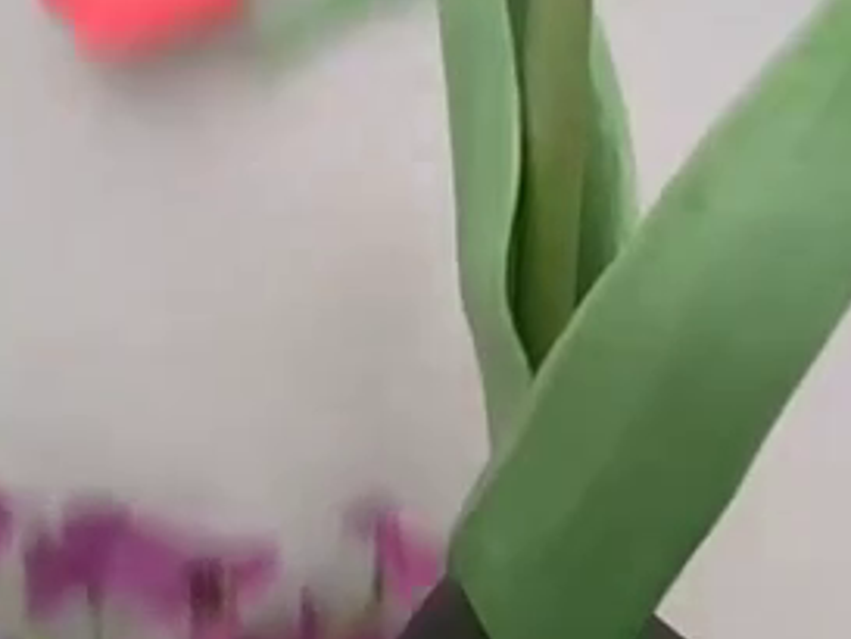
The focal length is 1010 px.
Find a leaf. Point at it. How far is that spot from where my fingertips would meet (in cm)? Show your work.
Where the fingertips would meet: at (521, 601), depth ≈ 10.9 cm
Leaf: at (706, 319), depth ≈ 7.1 cm
Ahead = object depth − fingertip depth = 7.1 − 10.9 = -3.8 cm
Right of the fingertips ≈ 0.9 cm
Down from the fingertips ≈ -2.6 cm
Total distance = √(ahead² + right² + down²) = √((-3.8)² + 0.9² + (-2.6)²) = 4.7 cm
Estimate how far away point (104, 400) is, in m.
0.253
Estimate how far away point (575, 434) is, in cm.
7.7
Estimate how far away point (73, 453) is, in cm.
25.3
